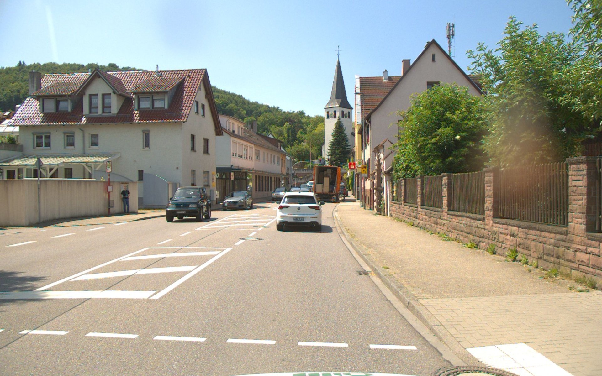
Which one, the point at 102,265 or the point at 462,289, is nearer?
the point at 462,289

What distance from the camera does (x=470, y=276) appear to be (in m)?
8.59

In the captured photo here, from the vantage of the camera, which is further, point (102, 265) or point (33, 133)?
point (33, 133)

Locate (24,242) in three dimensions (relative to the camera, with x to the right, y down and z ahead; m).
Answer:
(-8.94, 1.73, 16.09)

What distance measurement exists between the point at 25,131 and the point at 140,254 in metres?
37.5

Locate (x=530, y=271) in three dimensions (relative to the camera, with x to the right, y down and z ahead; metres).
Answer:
(3.83, 1.41, 8.65)

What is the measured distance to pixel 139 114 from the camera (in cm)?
4184

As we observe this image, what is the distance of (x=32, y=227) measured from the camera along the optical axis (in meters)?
23.1

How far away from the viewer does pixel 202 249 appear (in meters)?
12.9

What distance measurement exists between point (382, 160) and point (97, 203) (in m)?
16.6

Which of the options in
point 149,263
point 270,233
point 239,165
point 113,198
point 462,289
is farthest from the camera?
point 239,165

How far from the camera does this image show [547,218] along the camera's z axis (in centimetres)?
906

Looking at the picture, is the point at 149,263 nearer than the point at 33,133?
Yes

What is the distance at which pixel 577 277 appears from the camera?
7.71 meters

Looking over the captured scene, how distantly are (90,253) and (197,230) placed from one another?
7102mm

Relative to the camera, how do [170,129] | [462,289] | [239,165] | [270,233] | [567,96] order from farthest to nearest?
1. [239,165]
2. [170,129]
3. [270,233]
4. [567,96]
5. [462,289]

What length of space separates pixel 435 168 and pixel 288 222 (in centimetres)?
576

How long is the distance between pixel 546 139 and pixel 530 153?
0.44 meters

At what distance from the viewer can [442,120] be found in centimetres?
1913

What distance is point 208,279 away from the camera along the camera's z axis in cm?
858

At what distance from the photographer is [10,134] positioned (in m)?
47.4

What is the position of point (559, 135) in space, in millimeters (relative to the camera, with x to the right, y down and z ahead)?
(5194, -974, 10361)

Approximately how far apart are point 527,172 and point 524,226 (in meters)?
1.00
